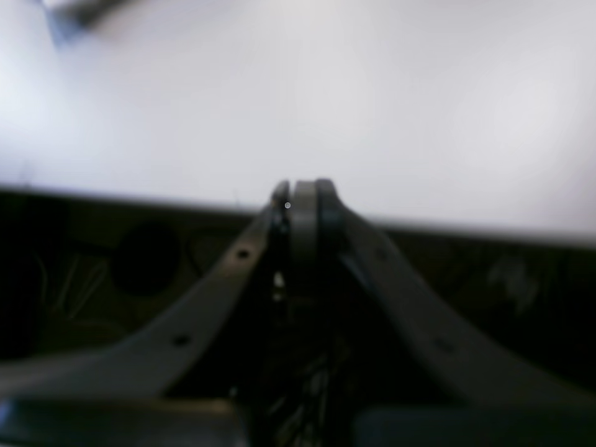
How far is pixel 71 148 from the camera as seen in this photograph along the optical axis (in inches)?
8.57

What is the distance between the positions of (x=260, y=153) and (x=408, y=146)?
7.5 centimetres

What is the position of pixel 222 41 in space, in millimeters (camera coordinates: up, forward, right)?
(107, 201, -44)

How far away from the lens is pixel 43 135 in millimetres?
226

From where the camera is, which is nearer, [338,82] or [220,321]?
[220,321]

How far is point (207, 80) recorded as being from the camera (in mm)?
198

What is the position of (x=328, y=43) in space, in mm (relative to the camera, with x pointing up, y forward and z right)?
(96, 181, 17)

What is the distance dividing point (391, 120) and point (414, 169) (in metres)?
0.027

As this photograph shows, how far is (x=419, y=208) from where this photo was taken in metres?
0.156

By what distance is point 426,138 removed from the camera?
159 mm

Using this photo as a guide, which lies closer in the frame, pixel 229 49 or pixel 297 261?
pixel 297 261

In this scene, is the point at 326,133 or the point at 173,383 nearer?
the point at 173,383

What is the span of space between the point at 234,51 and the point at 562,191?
7.13 inches

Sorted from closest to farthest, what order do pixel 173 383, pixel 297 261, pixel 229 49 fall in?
pixel 173 383 < pixel 297 261 < pixel 229 49

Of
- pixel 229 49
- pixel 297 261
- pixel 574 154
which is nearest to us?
pixel 297 261

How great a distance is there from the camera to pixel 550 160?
143mm

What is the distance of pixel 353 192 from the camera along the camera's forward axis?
0.165 metres

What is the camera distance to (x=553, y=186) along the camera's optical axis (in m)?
0.142

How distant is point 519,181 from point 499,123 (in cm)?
2.8

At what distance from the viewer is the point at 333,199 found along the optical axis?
99 millimetres

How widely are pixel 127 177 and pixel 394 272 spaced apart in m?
0.180

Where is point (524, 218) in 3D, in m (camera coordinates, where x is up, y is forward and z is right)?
(0.002, 0.144, 0.099)

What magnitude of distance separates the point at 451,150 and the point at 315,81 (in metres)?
0.077
